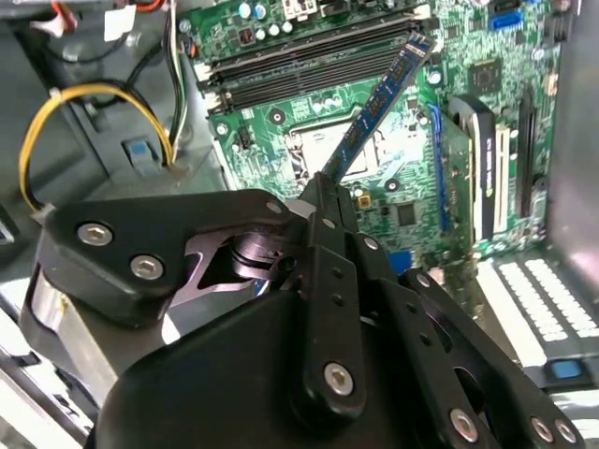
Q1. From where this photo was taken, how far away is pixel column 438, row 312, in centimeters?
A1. I'd estimate 11.1 cm.

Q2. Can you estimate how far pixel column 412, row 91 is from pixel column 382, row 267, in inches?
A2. 7.3 in or so.

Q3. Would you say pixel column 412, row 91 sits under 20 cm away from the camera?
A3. no

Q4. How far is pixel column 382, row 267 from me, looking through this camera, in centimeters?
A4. Its depth is about 12.0 cm.

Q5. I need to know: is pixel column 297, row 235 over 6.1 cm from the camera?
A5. yes

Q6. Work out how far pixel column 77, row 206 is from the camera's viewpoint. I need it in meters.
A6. It's about 0.078 m away.

